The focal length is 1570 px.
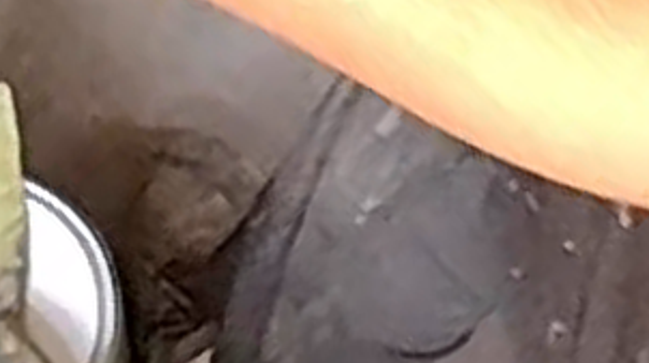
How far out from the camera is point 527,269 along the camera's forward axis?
571 mm

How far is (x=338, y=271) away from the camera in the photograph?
2.172 ft

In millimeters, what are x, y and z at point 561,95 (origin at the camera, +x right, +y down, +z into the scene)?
(55, -20, 366)

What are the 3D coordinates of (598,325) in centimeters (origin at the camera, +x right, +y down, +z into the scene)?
(8.8, 4.6, 51.0)

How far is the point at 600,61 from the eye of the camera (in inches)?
14.17

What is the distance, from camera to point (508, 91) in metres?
0.371

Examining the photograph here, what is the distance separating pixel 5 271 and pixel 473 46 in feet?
1.496

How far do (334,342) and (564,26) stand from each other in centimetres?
36.0

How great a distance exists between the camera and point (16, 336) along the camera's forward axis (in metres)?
0.747

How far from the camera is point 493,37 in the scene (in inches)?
14.39

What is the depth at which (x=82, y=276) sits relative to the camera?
785 millimetres

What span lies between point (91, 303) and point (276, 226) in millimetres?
112

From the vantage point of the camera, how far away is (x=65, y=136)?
95.3 cm

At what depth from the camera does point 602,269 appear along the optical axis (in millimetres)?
514

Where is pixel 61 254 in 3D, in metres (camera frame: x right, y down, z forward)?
(-0.132, 0.037, 0.784)
